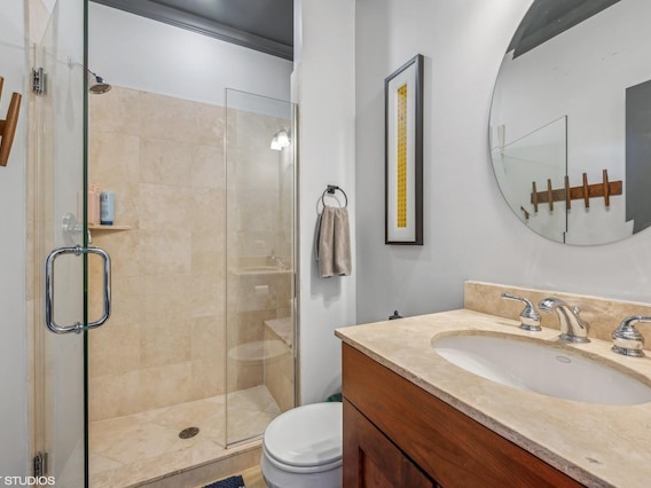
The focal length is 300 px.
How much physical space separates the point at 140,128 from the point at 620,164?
8.07 ft

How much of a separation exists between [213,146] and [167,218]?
2.06 feet

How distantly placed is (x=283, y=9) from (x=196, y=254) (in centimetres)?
186

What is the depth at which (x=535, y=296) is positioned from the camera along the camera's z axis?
903 millimetres

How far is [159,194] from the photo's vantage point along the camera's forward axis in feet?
6.86

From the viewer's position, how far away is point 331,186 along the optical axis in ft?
5.88

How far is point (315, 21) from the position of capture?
173cm

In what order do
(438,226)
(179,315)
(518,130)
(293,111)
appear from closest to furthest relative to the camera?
1. (518,130)
2. (438,226)
3. (293,111)
4. (179,315)

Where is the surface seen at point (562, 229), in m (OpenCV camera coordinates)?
(0.70, -0.04, 0.87)

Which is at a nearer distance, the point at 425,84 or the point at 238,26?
the point at 425,84

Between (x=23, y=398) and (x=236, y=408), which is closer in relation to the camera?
(x=23, y=398)

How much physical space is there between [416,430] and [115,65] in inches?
103

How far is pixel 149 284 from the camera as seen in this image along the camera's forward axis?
207 cm

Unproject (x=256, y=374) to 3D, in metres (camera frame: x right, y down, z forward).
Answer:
(-0.46, 0.86, 1.98)

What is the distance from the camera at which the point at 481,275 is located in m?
1.11

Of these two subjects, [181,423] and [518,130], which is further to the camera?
[181,423]

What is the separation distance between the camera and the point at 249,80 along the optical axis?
2.39 meters

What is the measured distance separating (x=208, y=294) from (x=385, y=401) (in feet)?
6.11

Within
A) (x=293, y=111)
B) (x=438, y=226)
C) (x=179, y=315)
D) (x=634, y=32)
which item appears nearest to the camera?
(x=634, y=32)

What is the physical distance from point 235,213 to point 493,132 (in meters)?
1.47

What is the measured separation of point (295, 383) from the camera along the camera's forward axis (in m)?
1.74

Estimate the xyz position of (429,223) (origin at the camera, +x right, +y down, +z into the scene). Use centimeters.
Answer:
(47, -9, 135)

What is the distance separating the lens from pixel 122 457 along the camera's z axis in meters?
1.59
